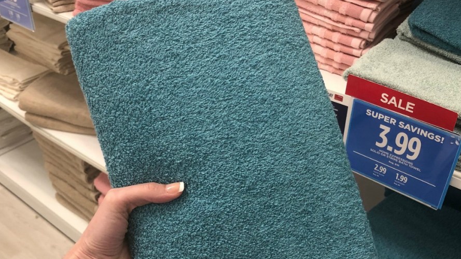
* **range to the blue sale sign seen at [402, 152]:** 38.7 in
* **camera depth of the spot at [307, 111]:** 34.7 in
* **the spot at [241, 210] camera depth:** 34.6 in
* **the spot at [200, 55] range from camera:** 33.9 in
